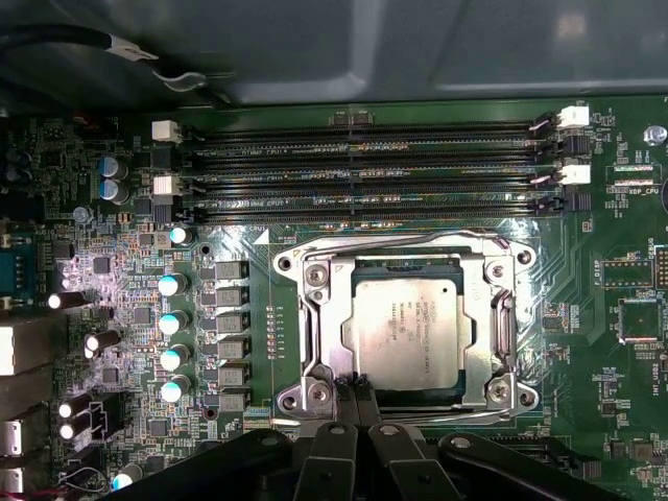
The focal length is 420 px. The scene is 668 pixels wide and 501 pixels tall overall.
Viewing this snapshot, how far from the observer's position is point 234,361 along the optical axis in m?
0.166

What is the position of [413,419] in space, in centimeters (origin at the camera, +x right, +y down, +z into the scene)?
(3.2, 6.2, 15.9)

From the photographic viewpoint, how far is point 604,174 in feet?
0.530

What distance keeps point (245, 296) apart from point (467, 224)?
0.092 m

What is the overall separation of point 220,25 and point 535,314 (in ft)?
0.493

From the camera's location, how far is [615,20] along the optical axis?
0.114 metres

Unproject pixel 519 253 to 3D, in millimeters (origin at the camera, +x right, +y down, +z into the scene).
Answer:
(74, -2, 162)

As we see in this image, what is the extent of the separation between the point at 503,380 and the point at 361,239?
7.6 cm

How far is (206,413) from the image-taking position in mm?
167

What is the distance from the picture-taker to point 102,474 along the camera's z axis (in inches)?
6.56

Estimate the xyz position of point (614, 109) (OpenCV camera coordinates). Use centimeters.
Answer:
(11.2, -5.9, 16.2)

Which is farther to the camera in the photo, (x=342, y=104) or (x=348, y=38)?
(x=342, y=104)

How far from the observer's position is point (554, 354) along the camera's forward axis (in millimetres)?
162

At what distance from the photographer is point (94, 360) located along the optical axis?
0.551 feet

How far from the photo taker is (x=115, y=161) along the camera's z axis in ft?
0.526

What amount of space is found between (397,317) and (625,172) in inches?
4.23

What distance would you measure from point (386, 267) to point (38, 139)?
15.2 centimetres

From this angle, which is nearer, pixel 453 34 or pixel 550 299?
pixel 453 34

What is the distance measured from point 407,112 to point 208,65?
7.6 centimetres

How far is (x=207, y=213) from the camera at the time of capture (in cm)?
16.4

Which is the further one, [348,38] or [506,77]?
[506,77]
